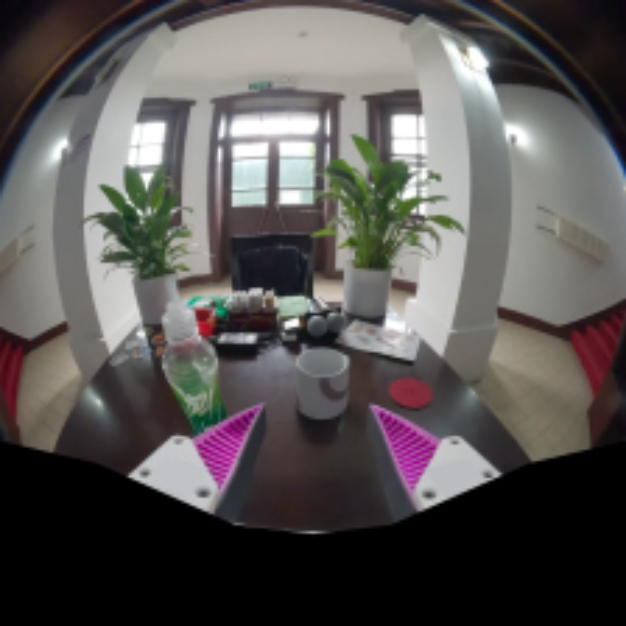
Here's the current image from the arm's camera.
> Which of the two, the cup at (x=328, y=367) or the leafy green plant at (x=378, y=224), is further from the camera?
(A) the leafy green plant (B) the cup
(A) the leafy green plant
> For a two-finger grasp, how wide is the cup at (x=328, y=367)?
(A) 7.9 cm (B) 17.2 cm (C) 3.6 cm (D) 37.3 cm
(A) 7.9 cm
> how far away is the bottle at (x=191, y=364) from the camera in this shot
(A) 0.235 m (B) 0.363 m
(A) 0.235 m
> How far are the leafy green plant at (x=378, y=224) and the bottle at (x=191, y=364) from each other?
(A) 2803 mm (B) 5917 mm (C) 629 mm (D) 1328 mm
(C) 629 mm
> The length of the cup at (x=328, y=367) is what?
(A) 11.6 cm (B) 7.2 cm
(A) 11.6 cm
